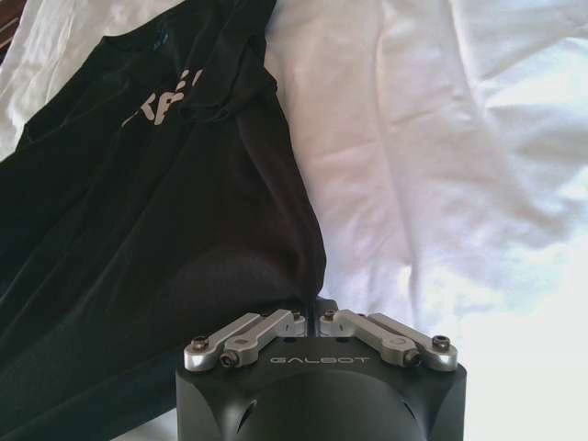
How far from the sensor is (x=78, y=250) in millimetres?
391

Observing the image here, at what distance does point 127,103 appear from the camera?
1.553 ft

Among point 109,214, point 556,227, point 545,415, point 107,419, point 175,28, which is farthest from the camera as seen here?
point 175,28

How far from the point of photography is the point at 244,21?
0.437m

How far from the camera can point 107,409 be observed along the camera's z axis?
28.7 centimetres

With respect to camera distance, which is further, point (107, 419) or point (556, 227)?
point (107, 419)

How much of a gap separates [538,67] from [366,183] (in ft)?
0.496

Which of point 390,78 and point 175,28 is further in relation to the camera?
point 175,28

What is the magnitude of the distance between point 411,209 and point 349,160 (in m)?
0.069

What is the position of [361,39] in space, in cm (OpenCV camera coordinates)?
(7.1, -18.0, 35.1)

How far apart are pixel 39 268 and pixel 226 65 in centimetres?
30.9

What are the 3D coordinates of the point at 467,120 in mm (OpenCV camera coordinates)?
(139, -80, 279)

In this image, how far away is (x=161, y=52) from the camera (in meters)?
0.523

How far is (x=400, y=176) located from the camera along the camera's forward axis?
0.931 ft

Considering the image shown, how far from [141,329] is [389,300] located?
0.201 m

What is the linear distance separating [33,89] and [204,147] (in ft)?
1.637

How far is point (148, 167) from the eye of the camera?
0.402 metres

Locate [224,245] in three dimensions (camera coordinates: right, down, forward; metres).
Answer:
(-0.054, 0.019, 0.303)

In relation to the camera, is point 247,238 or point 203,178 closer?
point 247,238

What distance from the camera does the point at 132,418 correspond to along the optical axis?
0.289m

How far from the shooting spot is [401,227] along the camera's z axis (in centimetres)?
27.0

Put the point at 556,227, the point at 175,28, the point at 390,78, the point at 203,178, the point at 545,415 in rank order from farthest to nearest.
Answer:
the point at 175,28 → the point at 203,178 → the point at 390,78 → the point at 556,227 → the point at 545,415

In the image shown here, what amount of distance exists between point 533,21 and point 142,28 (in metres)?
0.542
